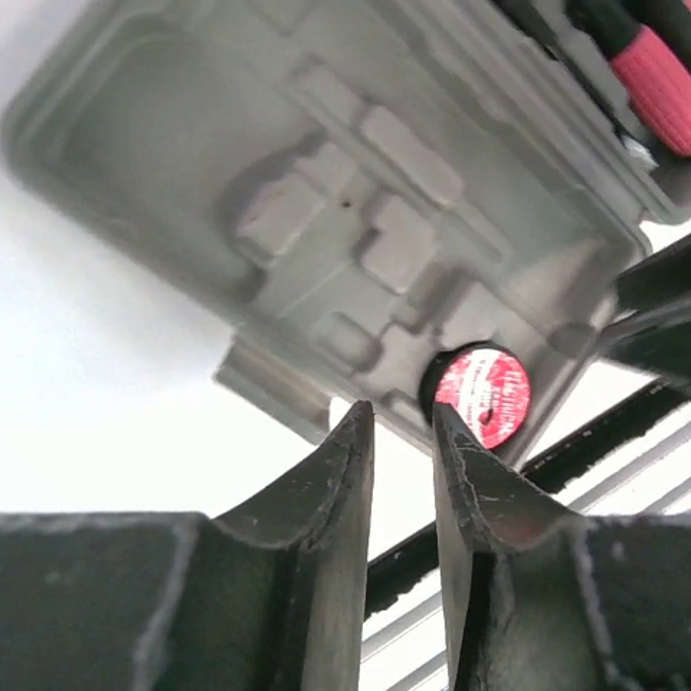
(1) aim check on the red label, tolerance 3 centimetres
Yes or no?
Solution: no
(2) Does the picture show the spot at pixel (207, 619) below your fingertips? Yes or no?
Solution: Yes.
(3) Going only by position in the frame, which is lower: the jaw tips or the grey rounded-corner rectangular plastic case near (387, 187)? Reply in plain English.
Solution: The jaw tips are lower in the frame.
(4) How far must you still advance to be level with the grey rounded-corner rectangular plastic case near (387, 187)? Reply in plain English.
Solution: 8.8 centimetres along the approach axis.
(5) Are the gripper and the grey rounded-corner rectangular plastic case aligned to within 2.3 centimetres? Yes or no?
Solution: yes
